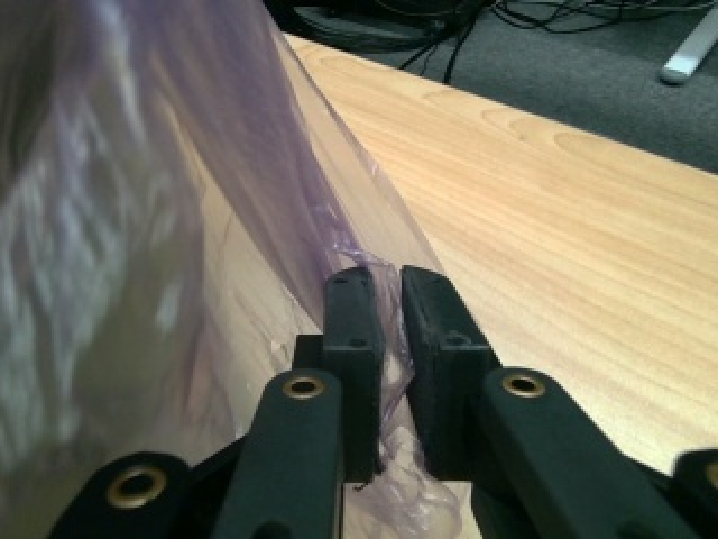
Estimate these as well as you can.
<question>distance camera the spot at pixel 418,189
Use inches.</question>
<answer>11.0 inches</answer>
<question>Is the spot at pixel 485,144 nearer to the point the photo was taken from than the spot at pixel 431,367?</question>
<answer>No</answer>
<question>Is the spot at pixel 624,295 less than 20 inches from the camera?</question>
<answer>Yes</answer>
